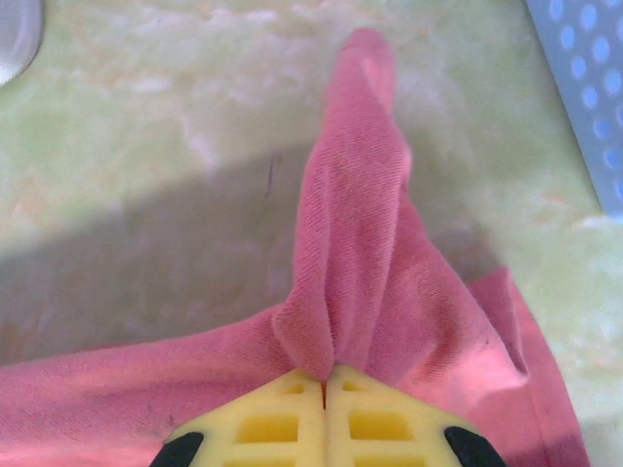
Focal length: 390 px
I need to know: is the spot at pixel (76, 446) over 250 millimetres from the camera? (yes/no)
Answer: no
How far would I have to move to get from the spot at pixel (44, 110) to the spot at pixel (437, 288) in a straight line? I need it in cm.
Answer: Roughly 22.5 centimetres in a straight line.
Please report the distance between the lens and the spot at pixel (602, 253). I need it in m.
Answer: The depth is 0.189 metres.
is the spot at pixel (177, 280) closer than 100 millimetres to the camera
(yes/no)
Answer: no
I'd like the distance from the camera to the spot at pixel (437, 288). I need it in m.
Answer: About 0.159 metres from the camera.
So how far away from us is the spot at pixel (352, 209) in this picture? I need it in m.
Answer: The spot at pixel (352, 209) sits about 0.124 metres away.
